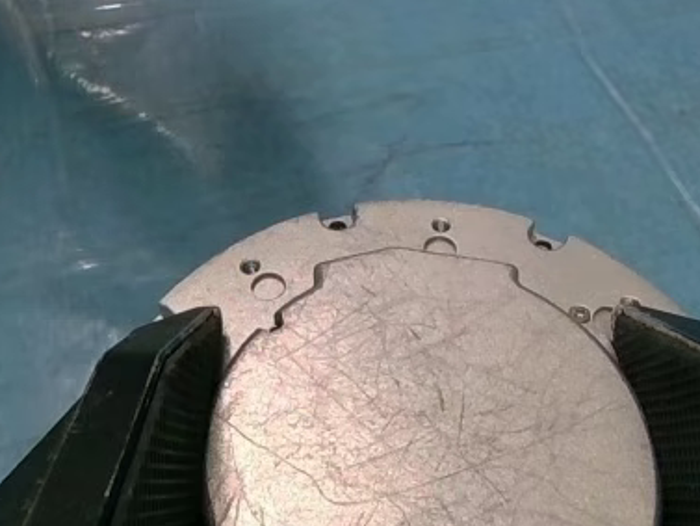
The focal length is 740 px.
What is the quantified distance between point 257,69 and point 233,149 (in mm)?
30

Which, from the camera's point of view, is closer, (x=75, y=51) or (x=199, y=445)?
(x=199, y=445)

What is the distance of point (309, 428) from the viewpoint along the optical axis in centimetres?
8.4

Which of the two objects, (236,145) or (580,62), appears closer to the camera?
(236,145)

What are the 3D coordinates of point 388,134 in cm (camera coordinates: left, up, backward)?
(-1.0, 3.3, -18.9)

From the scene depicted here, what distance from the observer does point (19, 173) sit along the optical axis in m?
0.17

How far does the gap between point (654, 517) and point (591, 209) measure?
114 millimetres

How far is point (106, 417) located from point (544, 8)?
0.654 ft

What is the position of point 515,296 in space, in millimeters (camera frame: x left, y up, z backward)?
(-22, -5, -98)

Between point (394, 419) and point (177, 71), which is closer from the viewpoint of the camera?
point (394, 419)

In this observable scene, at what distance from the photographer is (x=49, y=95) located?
7.35 inches

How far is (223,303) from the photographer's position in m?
0.10

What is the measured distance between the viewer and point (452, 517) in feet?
0.25

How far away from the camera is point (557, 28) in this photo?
22.2 centimetres

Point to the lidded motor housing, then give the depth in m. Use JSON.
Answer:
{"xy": [427, 430], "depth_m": 0.084}

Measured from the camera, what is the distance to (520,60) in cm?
21.1

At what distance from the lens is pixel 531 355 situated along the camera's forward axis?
91mm

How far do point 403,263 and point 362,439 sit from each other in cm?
2.8
